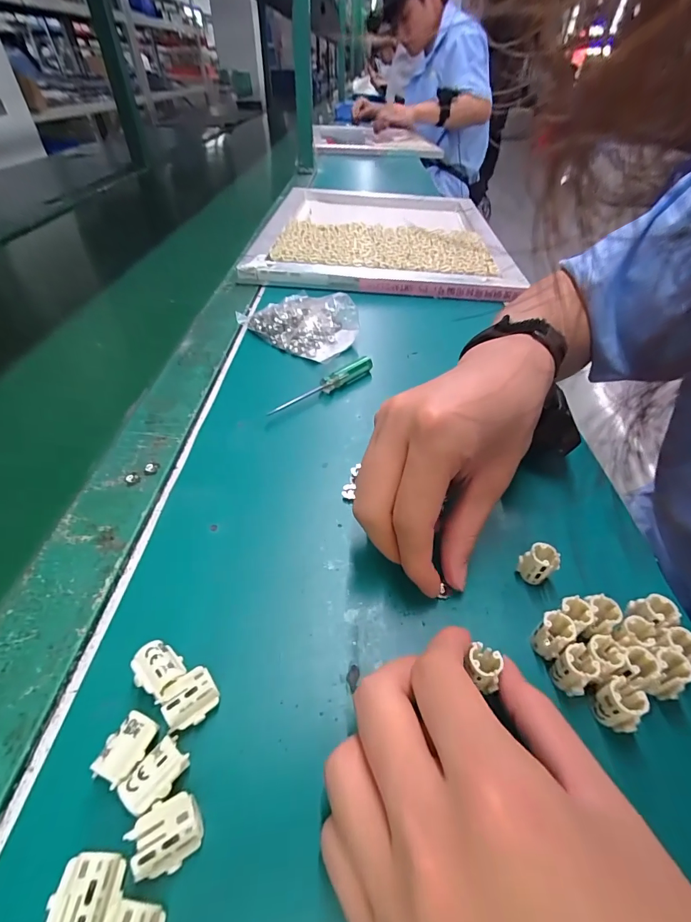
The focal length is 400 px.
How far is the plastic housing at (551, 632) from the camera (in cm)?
19.5
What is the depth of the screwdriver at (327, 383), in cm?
34.3
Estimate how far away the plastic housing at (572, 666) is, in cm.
18.3
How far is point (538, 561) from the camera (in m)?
0.215
